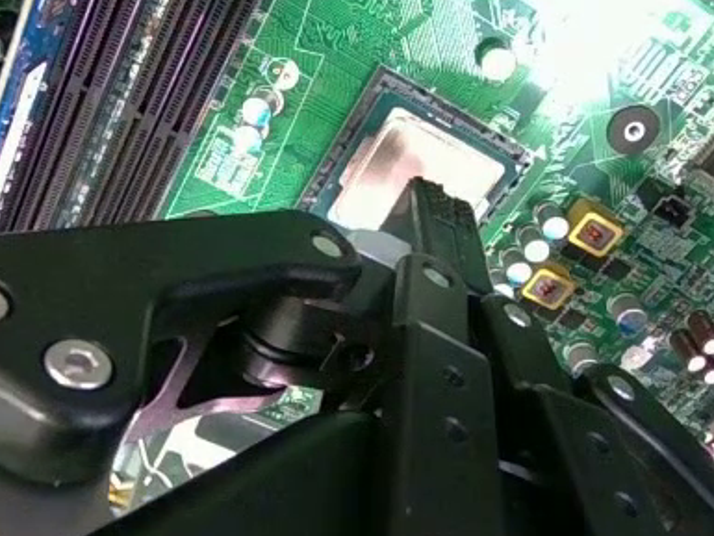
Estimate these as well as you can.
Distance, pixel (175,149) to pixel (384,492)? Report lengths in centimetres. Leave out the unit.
11.5

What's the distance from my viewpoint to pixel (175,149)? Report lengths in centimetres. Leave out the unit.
16.6

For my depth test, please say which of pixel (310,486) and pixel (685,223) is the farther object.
pixel (685,223)

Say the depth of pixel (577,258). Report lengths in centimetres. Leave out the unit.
18.7

